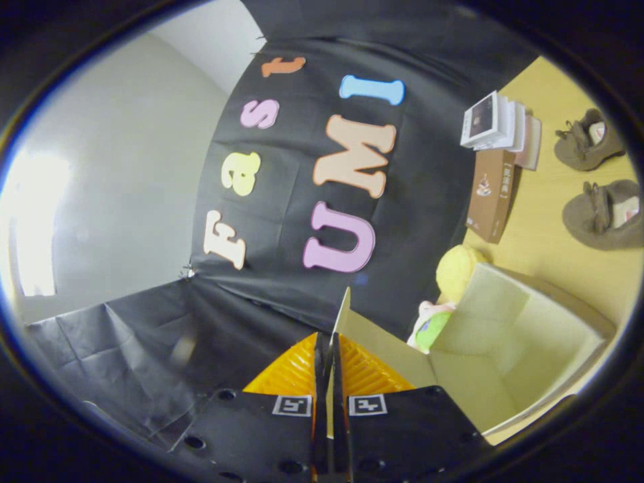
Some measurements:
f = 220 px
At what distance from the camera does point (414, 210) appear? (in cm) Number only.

83.9

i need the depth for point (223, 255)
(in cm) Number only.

108.6

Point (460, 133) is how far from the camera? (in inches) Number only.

27.5

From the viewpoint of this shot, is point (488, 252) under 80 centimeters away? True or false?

true

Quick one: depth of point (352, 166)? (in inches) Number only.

33.8

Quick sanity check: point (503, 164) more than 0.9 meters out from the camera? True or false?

false

